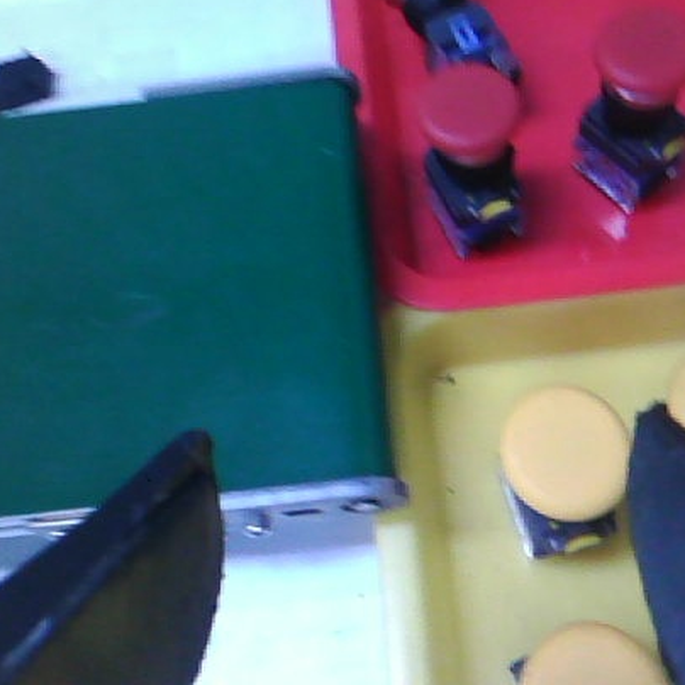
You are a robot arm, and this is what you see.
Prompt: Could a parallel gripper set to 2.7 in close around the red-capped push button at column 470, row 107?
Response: yes

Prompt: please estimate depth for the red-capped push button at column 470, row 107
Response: about 12 in

